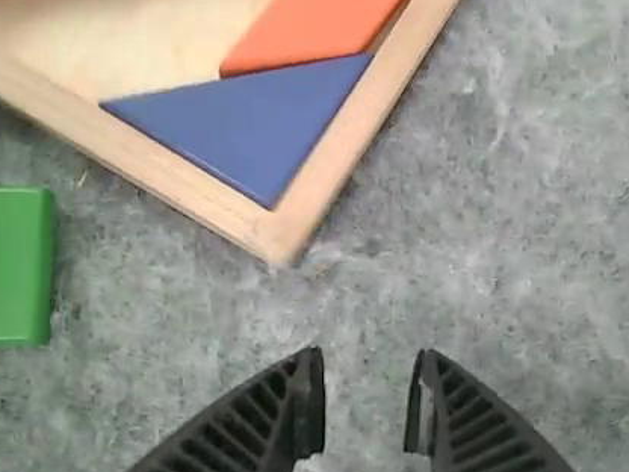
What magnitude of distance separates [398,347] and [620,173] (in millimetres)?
75

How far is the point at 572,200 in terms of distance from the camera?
175 millimetres

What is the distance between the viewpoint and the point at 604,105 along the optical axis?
18.1cm

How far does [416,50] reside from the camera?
6.88 inches

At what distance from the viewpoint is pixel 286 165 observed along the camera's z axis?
0.17 metres

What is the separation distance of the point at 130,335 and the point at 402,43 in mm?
99

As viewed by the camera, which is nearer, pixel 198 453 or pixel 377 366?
pixel 198 453

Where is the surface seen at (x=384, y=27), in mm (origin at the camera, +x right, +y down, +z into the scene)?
(18, -54, 178)

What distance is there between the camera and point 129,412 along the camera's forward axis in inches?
6.38

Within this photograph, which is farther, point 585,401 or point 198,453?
point 585,401

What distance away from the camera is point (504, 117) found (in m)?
0.18

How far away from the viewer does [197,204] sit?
16.4 cm

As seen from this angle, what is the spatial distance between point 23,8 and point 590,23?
0.490ft

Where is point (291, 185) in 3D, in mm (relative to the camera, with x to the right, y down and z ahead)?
(-6, -12, 165)

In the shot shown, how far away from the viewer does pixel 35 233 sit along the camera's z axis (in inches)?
6.45

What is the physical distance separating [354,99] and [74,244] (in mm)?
77

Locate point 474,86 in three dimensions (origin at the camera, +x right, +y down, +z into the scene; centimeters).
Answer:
(4.2, -4.0, 18.1)

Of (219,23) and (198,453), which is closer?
(198,453)

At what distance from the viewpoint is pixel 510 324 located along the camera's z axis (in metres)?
0.17

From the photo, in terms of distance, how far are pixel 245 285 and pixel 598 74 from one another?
110 millimetres

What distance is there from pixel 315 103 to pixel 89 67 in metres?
0.06
